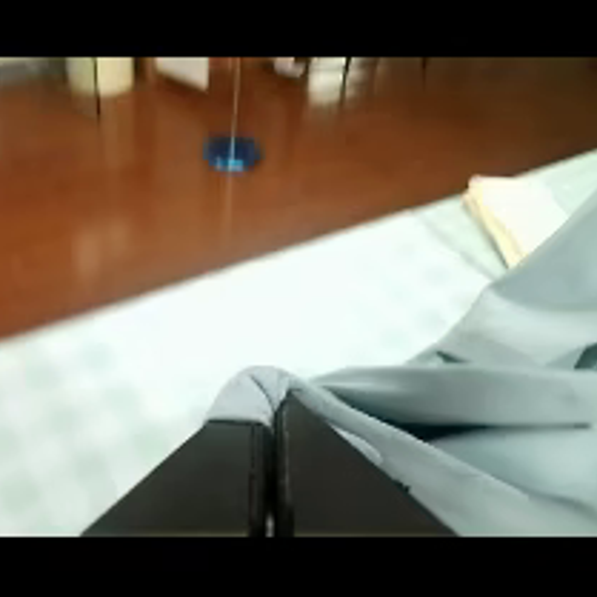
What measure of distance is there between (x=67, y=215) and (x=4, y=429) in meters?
0.415

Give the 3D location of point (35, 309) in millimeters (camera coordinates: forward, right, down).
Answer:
(940, -364, 16)

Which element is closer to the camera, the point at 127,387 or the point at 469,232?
the point at 127,387

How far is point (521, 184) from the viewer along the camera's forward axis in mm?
1267

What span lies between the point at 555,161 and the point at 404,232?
45.0cm

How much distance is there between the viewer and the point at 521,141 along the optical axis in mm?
1465

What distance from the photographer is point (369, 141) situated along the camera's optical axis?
1.385m

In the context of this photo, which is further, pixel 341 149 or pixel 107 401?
pixel 341 149

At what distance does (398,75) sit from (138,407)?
3.592ft

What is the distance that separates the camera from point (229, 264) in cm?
106.5

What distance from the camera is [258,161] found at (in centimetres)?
128.3

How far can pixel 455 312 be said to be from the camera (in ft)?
3.477

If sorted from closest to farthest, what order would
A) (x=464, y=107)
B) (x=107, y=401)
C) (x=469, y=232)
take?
(x=107, y=401)
(x=469, y=232)
(x=464, y=107)

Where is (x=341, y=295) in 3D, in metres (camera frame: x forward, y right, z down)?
(1.051, 0.065, -0.004)

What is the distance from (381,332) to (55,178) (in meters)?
0.613

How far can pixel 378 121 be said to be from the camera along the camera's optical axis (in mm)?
1450

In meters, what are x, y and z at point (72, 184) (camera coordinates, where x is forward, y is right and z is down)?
(1.157, -0.383, -0.194)

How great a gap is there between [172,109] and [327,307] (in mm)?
601

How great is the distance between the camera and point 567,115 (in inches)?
62.08

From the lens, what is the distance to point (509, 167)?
1.383 m

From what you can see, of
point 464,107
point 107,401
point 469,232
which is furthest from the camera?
point 464,107

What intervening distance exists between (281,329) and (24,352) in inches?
13.72
